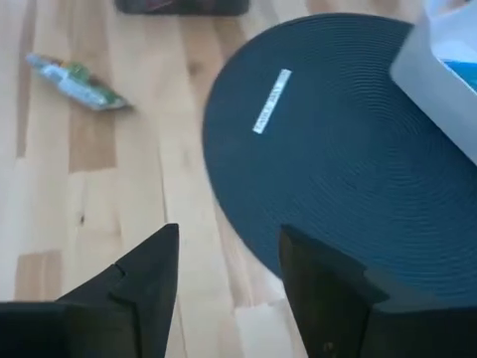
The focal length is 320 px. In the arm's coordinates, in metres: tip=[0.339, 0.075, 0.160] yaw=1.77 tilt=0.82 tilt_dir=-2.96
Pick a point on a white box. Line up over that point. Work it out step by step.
White box: at (468, 34)
Going straight down, the gripper lands at: (206, 297)
Gap right in the picture: about 0.308 m
Gap up in the picture: about 0.292 m
Picture right, in the arm's axes = (cos(yaw), sin(yaw)) = (cos(1.77), sin(1.77)) = (-0.198, 0.980)
Picture up, in the arm's axes = (-sin(yaw), cos(yaw)) = (-0.980, -0.198)
Move = gap right * picture right + gap up * picture up = 0.308 * (-0.198, 0.980) + 0.292 * (-0.980, -0.198) = (-0.347, 0.244) m
Goal = tip + move = (0.339, 0.075) + (-0.347, 0.244) = (-0.008, 0.319) m
Distance to move = sqrt((-0.347)^2 + 0.244^2) = 0.424 m
Lined up before the move (within 0.02 m)? 0.424 >= 0.02, so no
